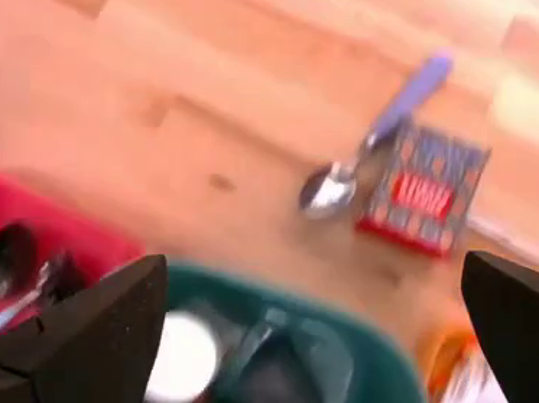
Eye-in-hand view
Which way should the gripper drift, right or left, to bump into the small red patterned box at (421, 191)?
right
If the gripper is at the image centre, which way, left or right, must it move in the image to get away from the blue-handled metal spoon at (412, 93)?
left
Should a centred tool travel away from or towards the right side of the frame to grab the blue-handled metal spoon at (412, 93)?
towards
